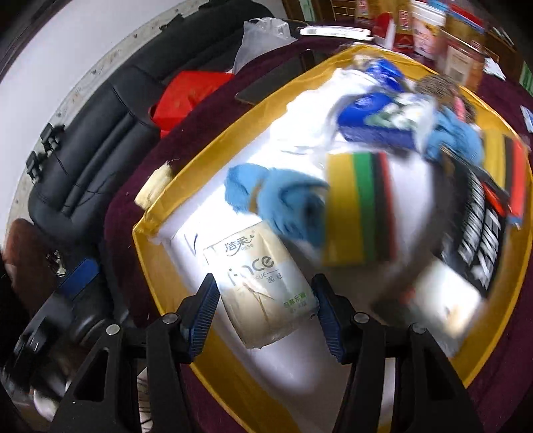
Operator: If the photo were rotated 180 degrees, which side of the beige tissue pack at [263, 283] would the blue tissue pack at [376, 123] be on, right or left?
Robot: left
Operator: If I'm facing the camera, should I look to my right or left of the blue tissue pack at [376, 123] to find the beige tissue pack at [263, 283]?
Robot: right
